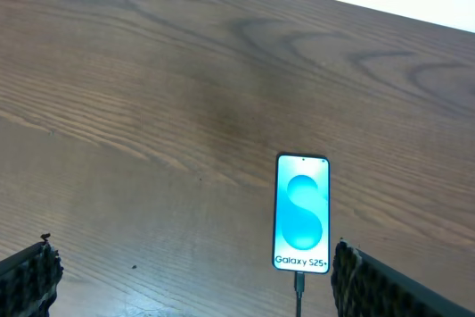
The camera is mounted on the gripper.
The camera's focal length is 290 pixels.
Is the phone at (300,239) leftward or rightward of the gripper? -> Right
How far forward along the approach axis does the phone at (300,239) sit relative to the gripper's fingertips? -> 23.3 cm
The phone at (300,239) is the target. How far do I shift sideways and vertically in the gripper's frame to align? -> 13.7 cm right; 19.5 cm down
